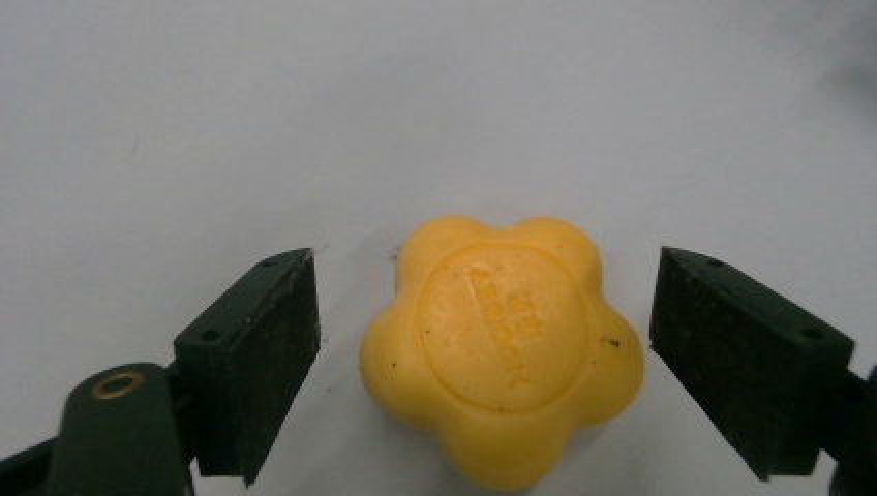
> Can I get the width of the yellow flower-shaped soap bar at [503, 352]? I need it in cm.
5.9
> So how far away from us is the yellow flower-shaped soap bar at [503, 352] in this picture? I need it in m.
0.096
